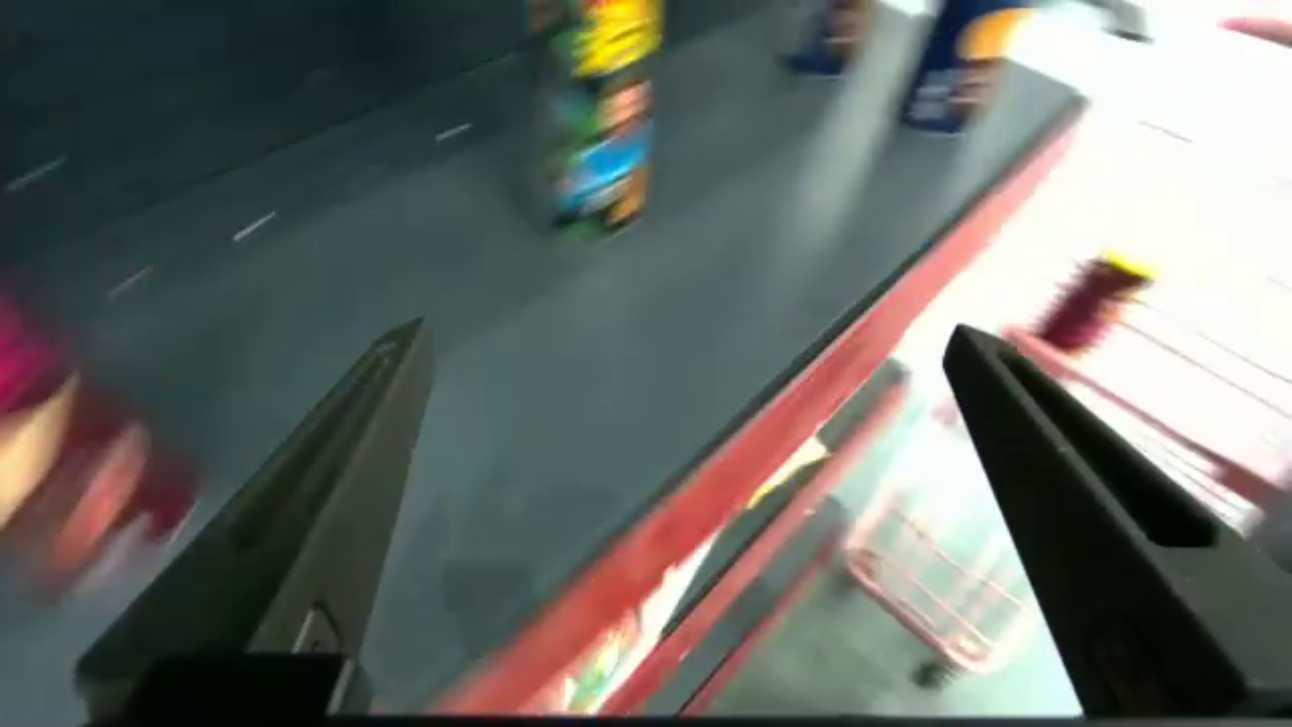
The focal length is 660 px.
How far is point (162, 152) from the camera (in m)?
0.349
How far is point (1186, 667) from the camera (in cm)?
7.1
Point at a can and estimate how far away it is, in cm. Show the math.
Location: (953, 81)
Endpoints: (928, 45), (995, 77)
Span in the image = √((995 - 928)² + (77 - 45)²) = 74 px
True span ≈ 5.5 cm
Depth = focal length · true span / span in the image = 660 · 5.5 / 74 = 49.1 cm
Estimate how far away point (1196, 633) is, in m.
0.070
